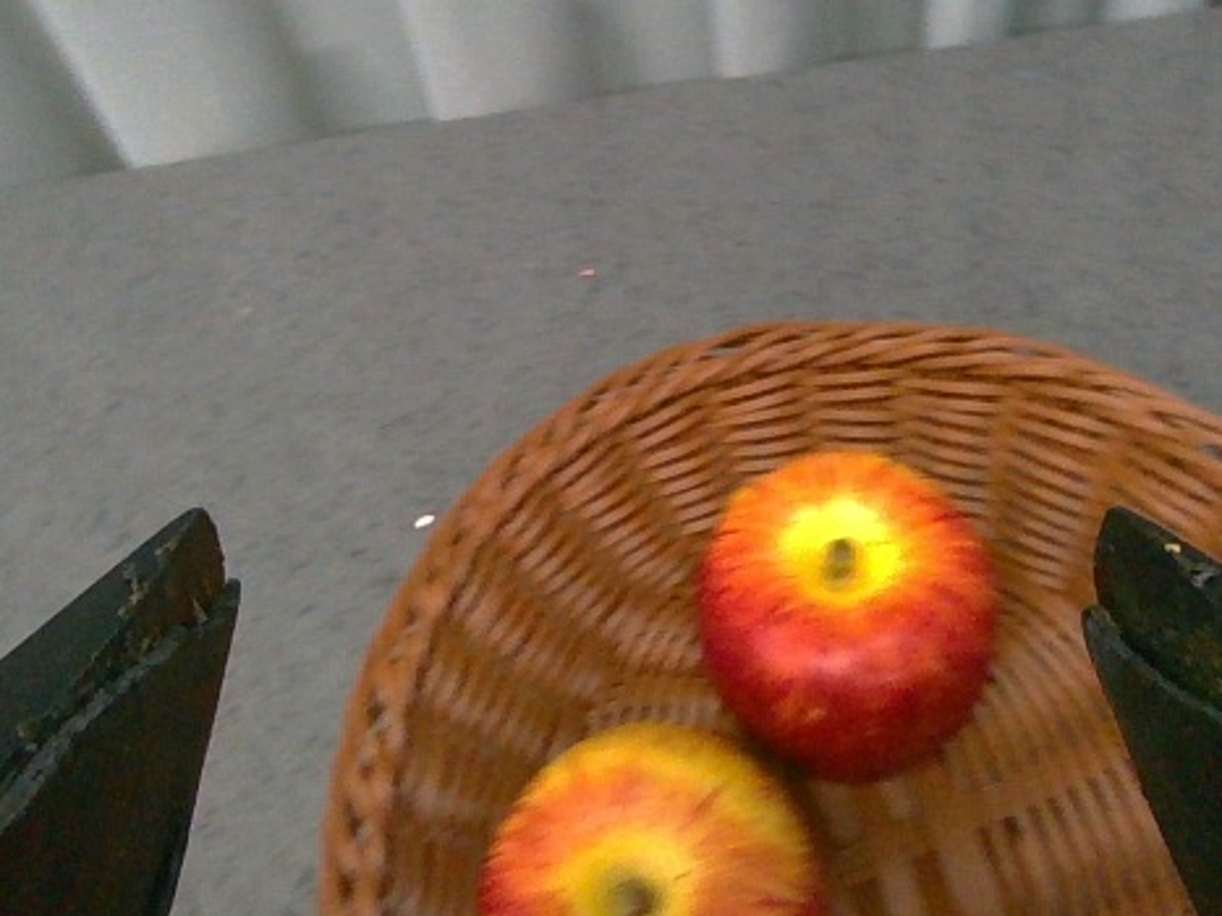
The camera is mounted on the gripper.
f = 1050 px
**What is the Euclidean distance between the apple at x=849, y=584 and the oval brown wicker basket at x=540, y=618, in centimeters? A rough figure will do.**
9

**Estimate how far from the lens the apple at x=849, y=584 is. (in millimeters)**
226

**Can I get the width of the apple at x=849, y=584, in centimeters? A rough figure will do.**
6

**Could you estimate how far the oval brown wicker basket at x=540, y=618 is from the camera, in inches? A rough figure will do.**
11

